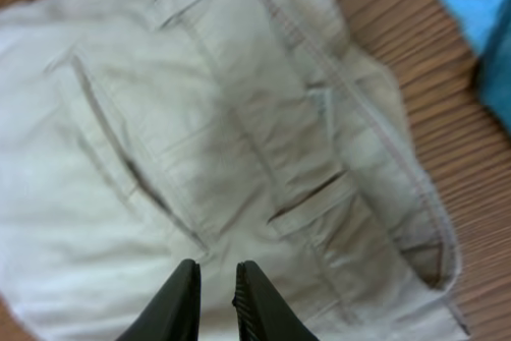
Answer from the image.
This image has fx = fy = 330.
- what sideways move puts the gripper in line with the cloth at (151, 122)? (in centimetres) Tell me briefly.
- About 4.0 centimetres left.
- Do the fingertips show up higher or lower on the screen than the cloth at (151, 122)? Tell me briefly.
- The fingertips are lower in the photo.
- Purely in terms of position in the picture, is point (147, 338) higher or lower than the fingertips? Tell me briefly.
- Point (147, 338) is lower in the picture.
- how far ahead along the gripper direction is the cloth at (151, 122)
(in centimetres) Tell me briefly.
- Looks like 11.8 centimetres.
